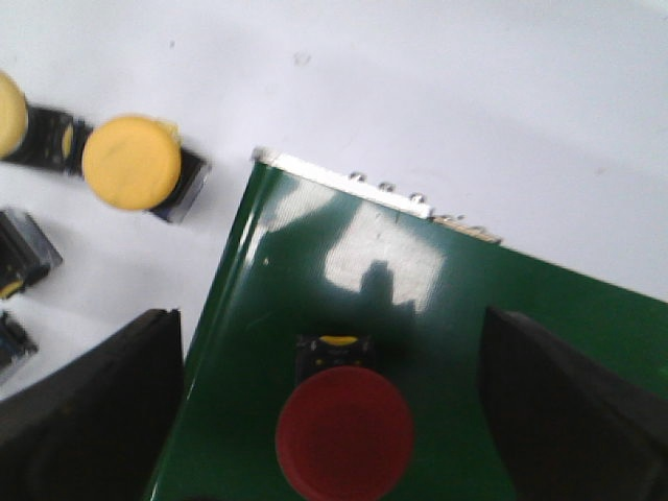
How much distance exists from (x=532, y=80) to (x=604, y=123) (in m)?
0.048

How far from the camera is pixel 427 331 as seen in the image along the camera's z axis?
216 mm

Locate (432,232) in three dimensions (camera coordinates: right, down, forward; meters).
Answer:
(0.041, 0.002, 0.216)

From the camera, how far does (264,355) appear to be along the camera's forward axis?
8.34 inches

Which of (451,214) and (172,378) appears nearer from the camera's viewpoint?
(172,378)

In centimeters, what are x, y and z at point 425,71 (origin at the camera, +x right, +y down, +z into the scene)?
(5.1, -8.8, 28.9)

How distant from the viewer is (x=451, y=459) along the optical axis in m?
0.216

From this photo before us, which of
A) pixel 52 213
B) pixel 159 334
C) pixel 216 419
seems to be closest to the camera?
pixel 159 334

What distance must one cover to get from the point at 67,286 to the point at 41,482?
0.776ft

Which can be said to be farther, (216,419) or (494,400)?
(216,419)

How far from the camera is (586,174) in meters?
0.294

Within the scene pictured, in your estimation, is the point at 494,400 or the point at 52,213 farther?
the point at 52,213

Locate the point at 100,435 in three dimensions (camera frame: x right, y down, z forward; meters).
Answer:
(-0.036, 0.032, 0.078)

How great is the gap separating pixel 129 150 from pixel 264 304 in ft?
0.271

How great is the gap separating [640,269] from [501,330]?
0.767ft

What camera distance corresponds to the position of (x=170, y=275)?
0.279 metres

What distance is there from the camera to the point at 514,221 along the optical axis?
291 millimetres

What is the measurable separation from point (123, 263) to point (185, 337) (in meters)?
0.052

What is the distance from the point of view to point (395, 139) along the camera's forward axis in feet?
0.945

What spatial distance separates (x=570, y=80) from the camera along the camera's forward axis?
0.964ft

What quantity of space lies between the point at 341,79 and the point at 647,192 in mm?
186

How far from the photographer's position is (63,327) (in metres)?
0.275

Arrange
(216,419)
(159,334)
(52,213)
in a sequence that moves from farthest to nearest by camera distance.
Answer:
(52,213), (216,419), (159,334)
